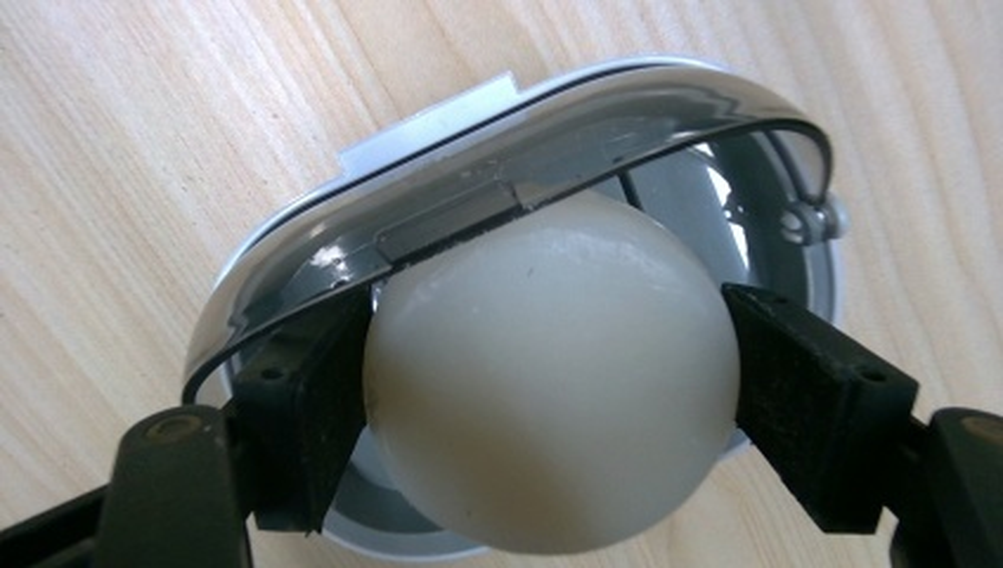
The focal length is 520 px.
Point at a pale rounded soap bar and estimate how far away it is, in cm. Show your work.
Location: (552, 349)
Endpoints: (386, 461), (726, 310)
Size in the image = sqrt((726 - 386)**2 + (461 - 310)**2) = 372 px
Physical size ~ 5.9 cm
Depth = focal length * physical size / size in the image = 520 * 5.9 / 372 = 8.2 cm
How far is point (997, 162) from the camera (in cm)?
14.3
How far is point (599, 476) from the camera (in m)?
0.081
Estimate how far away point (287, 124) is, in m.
0.137
